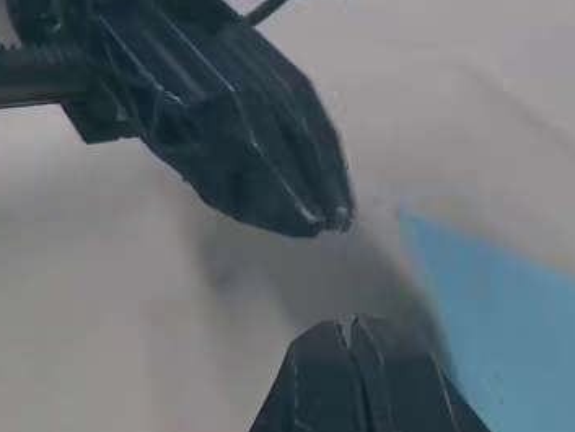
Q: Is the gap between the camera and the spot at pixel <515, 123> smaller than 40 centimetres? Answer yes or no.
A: yes
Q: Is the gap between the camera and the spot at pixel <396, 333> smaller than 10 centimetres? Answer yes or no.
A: yes
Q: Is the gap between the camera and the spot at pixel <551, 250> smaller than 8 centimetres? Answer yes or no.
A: no
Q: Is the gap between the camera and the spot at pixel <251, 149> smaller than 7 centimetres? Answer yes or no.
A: no
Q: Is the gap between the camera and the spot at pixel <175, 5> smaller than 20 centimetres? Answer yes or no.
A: yes
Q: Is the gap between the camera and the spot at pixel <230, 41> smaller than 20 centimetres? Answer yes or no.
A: yes
